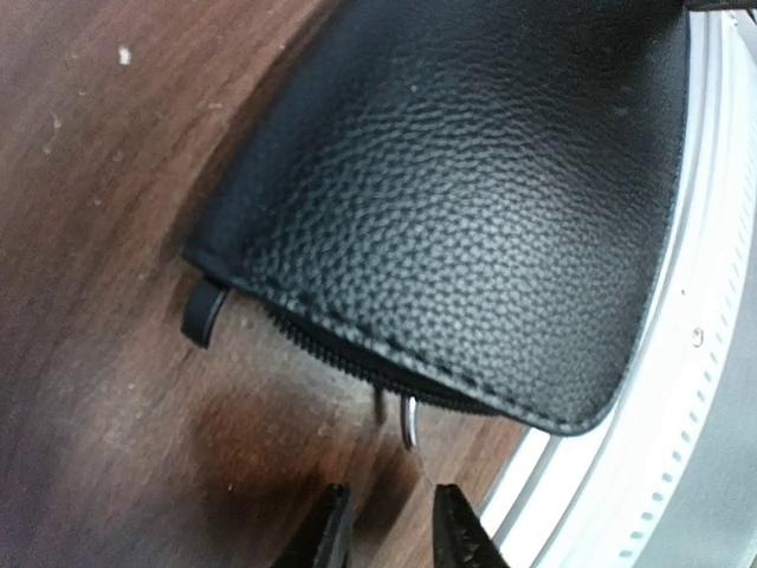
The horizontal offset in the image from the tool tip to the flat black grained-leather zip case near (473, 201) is 1.4 cm right.
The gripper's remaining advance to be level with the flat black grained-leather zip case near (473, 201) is 0.9 cm.
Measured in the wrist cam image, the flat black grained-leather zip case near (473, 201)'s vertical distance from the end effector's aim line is 7.3 cm up.
